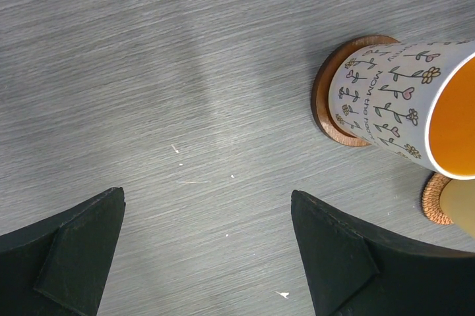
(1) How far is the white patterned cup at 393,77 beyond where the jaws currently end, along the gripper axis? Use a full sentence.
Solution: Along the gripper's pointing direction, the white patterned cup at 393,77 lies ahead of the fingertips by 0.087 metres.
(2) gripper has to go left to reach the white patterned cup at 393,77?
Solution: no
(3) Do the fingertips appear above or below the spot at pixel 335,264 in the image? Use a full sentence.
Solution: In the image, the fingertips are above the spot at pixel 335,264.
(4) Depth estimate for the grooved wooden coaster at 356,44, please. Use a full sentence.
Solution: The camera sees the grooved wooden coaster at 356,44 at a depth of 0.263 metres.
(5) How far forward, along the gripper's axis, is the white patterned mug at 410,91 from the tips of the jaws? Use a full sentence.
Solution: The forward distance from the fingertips along the gripper's pointing direction to the white patterned mug at 410,91 is 0.066 metres.
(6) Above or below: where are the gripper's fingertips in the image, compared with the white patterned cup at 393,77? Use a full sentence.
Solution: In the image, the gripper's fingertips are below the white patterned cup at 393,77.
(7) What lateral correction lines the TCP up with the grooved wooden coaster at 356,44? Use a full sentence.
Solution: The arm's lateral step to align the jaws with the grooved wooden coaster at 356,44 is 0.137 metres right.
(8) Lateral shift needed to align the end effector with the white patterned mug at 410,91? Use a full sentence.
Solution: The lateral shift required before the jaws line up with the white patterned mug at 410,91 is 0.129 metres right.
